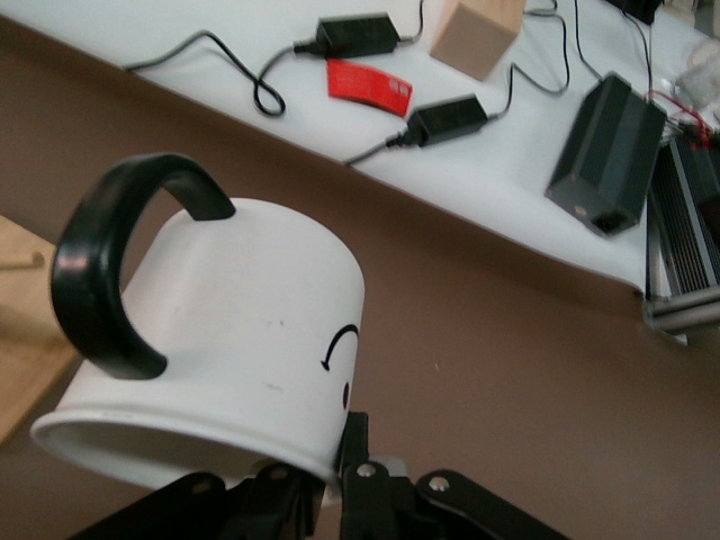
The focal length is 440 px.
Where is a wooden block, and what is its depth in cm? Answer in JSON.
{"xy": [478, 28], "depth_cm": 58.0}
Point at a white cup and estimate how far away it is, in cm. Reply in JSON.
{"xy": [243, 298], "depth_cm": 12.1}
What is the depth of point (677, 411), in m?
0.561
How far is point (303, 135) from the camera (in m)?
0.524
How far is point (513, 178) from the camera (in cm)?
61.0
